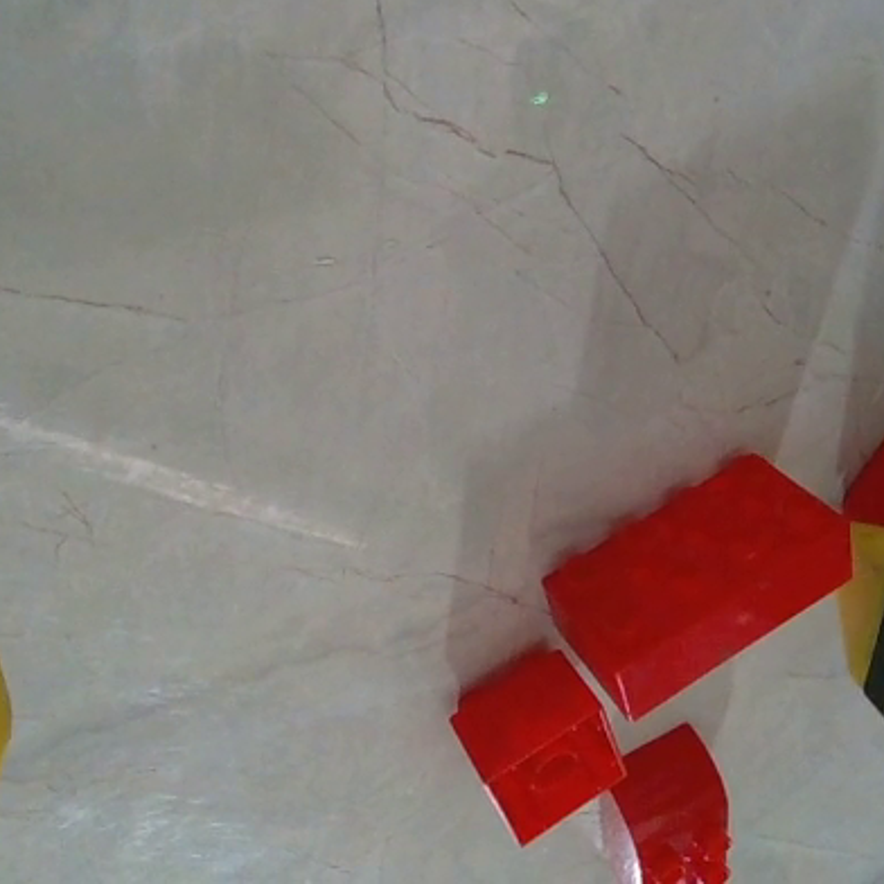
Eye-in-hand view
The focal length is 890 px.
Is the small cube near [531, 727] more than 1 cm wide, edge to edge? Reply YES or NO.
YES
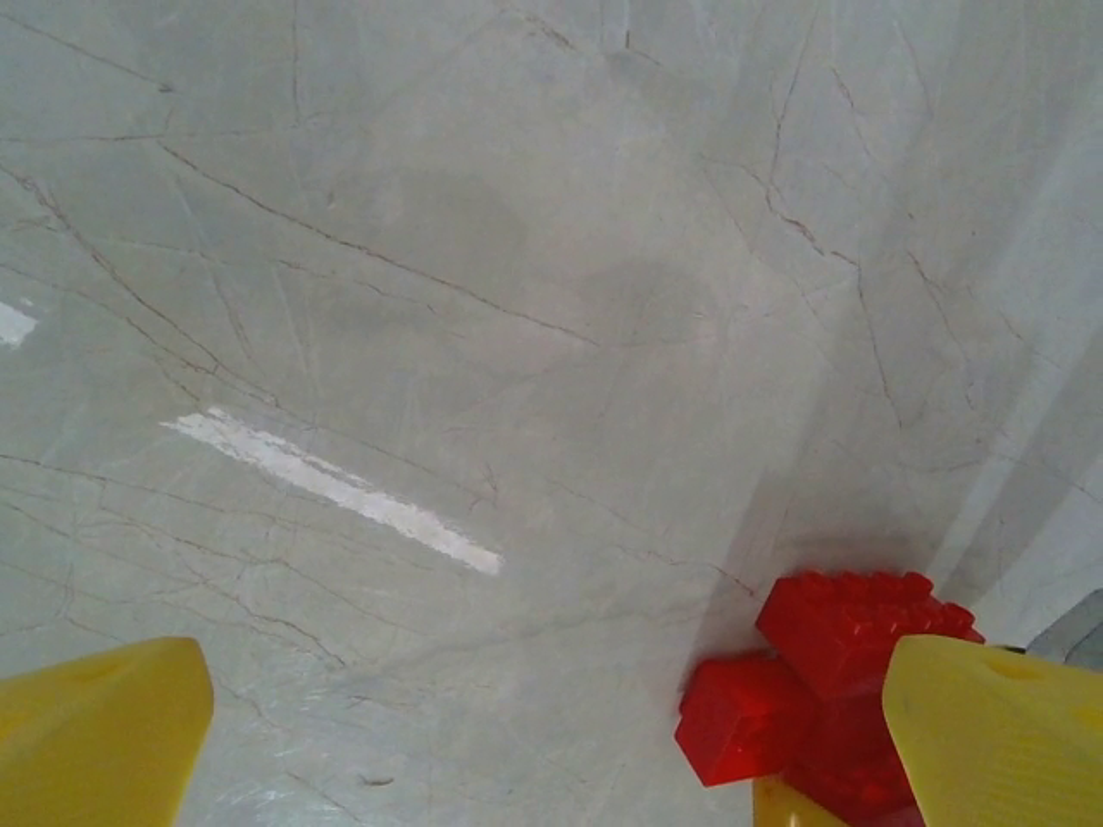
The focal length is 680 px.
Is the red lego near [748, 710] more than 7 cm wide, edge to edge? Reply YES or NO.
NO
